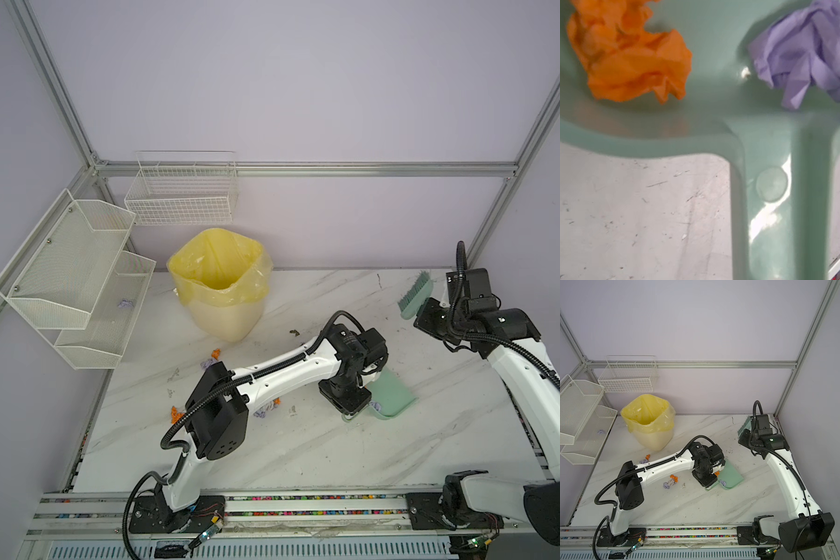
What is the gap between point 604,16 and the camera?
0.097 meters

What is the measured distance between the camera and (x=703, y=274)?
0.218 m

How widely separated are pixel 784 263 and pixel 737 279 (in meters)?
0.016

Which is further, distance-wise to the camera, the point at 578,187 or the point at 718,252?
the point at 718,252

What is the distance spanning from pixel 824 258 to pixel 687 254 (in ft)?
0.482

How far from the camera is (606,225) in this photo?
0.198 m

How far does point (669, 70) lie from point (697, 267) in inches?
6.16

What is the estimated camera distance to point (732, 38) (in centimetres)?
11.1

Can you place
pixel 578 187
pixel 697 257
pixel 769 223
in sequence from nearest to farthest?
pixel 769 223 → pixel 578 187 → pixel 697 257

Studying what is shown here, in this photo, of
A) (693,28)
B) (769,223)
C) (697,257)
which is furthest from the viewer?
(697,257)

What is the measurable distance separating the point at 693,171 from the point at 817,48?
11.2 cm

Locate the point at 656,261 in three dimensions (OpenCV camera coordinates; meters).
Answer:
(-0.028, 0.080, 0.211)

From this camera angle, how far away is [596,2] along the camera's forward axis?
0.096m

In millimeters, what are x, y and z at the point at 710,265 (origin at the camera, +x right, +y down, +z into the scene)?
(9, 86, 217)

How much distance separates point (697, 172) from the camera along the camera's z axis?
190mm

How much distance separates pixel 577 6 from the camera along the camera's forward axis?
0.094 metres

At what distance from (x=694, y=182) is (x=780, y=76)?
0.107m

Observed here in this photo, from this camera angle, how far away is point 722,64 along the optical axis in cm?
11.3

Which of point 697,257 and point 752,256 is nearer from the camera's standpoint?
point 752,256

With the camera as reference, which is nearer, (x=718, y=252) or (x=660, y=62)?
(x=660, y=62)

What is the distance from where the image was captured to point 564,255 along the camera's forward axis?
0.666ft

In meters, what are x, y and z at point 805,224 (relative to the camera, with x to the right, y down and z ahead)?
(0.031, 0.023, 0.083)

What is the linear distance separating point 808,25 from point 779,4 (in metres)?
0.017
